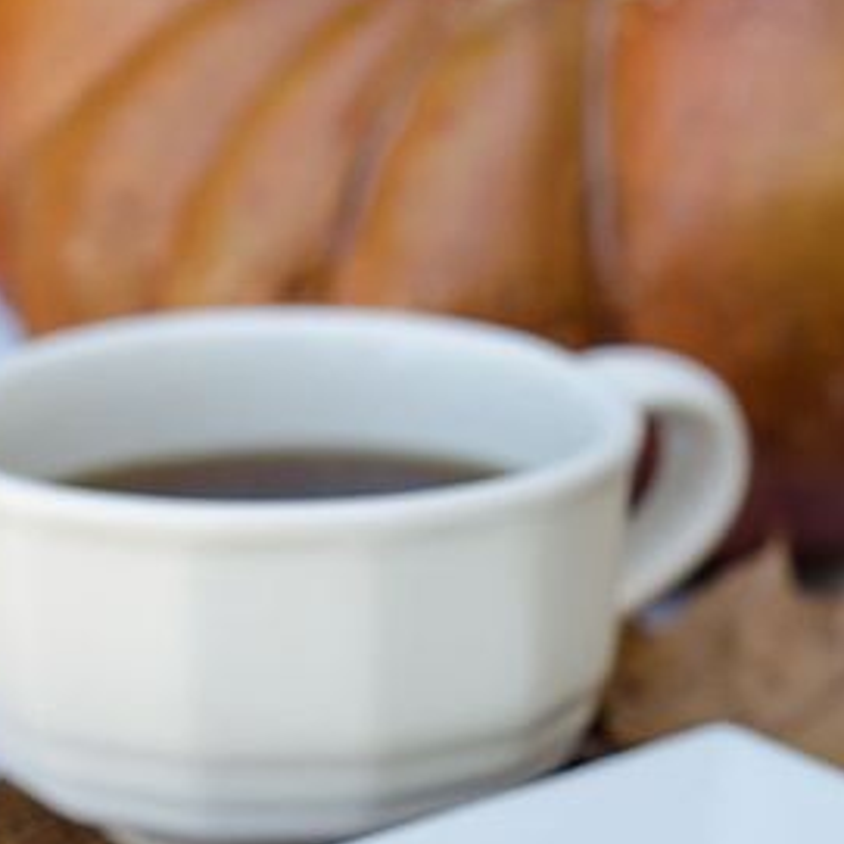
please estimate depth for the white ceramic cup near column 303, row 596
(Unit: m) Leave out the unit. 0.670
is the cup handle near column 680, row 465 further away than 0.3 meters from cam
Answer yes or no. yes
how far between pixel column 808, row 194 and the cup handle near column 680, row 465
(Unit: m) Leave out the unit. 0.050
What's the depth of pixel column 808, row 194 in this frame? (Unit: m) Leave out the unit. 0.770
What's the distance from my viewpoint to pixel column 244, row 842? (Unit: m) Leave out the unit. 0.692
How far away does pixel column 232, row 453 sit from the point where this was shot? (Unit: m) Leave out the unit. 0.738
